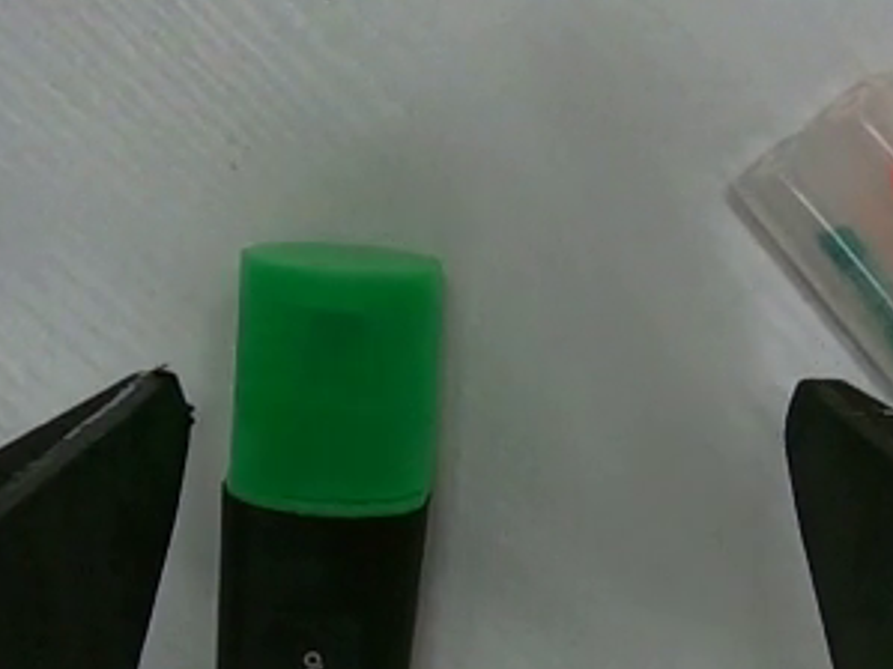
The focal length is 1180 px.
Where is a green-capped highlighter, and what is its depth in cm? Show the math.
Pixel: (341, 324)
Edge pixels: (221, 596), (412, 611)
Span in the image = sqrt((412 - 221)^2 + (611 - 596)^2) = 192 px
True span: about 2.6 cm
Depth = focal length * true span / span in the image = 1180 * 2.6 / 192 = 16.0 cm
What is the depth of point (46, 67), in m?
0.15
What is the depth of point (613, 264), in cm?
16.3
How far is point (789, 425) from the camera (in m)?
0.15
